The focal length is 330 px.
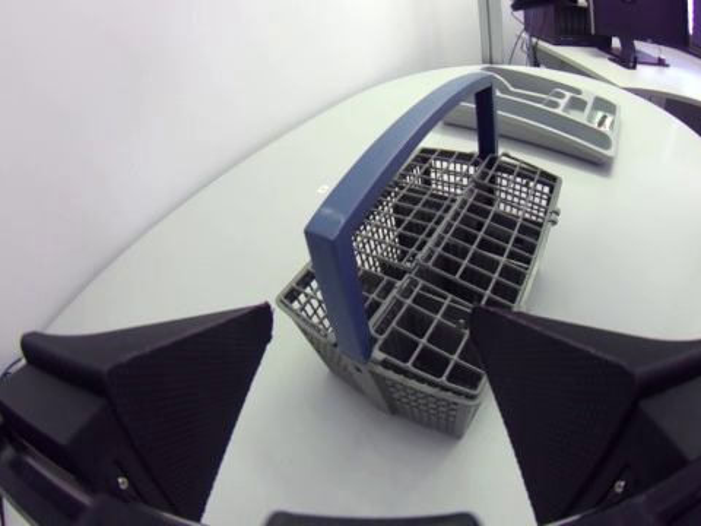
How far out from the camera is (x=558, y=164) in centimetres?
43.7

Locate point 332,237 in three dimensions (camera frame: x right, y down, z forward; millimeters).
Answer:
(-7, -10, 124)

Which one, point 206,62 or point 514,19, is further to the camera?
point 514,19

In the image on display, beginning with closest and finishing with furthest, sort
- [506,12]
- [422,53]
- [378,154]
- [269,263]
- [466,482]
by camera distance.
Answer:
[378,154] < [466,482] < [269,263] < [422,53] < [506,12]

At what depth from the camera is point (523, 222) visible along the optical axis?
0.222 meters

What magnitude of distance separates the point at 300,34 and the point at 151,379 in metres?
0.801

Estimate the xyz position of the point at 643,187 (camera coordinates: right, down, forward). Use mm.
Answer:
(457, -109, 358)

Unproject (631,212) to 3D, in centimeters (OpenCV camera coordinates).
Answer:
(39.1, -6.3, 33.5)

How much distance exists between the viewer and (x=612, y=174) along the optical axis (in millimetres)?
394

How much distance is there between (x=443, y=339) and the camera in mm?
182

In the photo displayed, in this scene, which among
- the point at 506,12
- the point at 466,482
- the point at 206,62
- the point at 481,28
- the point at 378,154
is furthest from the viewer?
the point at 506,12

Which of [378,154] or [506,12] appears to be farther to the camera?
[506,12]

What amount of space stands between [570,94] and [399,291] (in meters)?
0.645

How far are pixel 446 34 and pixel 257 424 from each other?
1267mm

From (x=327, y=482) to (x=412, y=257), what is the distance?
0.201 metres

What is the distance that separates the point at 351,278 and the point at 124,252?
2.073ft

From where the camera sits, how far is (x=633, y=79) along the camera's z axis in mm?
652

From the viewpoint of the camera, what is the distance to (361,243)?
9.74 inches

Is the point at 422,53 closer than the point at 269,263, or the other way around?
the point at 269,263

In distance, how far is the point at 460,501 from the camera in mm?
200

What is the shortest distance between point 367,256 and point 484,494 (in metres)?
0.213

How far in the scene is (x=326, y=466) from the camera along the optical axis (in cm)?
24.7

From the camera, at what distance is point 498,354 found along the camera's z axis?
3.26 inches
